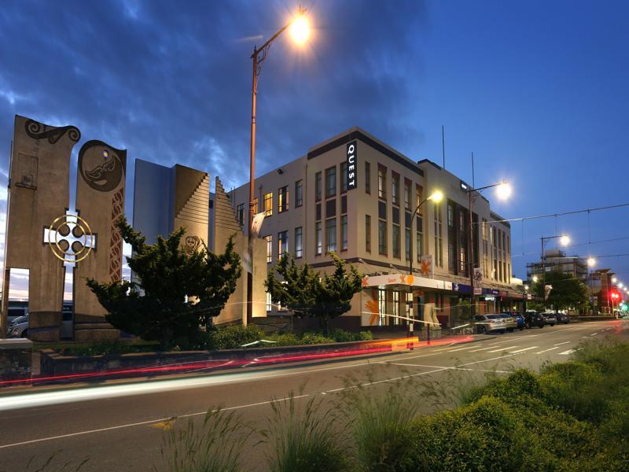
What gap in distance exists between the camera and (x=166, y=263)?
1517 centimetres

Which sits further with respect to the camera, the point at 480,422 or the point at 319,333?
the point at 319,333

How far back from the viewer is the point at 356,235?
34.8 metres

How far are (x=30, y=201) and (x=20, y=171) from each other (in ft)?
3.82

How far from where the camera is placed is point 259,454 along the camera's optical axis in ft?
21.0

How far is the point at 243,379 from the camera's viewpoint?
1396 centimetres

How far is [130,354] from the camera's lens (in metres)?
13.7

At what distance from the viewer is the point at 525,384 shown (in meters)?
6.59

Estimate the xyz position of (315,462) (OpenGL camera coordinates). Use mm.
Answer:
(10, -1916, -3836)

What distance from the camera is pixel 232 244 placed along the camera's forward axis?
17156 mm

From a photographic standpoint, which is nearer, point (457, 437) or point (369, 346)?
point (457, 437)

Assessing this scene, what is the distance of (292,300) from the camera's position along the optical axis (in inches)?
864

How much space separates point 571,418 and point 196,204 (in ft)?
63.9

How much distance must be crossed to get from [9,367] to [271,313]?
28870mm

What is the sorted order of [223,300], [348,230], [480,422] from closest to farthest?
[480,422] < [223,300] < [348,230]

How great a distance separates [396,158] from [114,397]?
33.8 meters

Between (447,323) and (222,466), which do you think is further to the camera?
(447,323)

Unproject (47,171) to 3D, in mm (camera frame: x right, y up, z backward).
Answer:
(-10055, 2414, -17047)

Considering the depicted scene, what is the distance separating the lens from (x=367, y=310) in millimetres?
34844

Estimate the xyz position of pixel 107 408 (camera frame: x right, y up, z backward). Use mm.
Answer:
(-4392, -3659, -9594)

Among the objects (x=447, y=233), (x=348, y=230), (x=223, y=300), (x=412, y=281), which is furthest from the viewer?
(x=447, y=233)

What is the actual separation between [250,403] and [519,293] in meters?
59.2

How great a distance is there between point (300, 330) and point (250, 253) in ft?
28.9
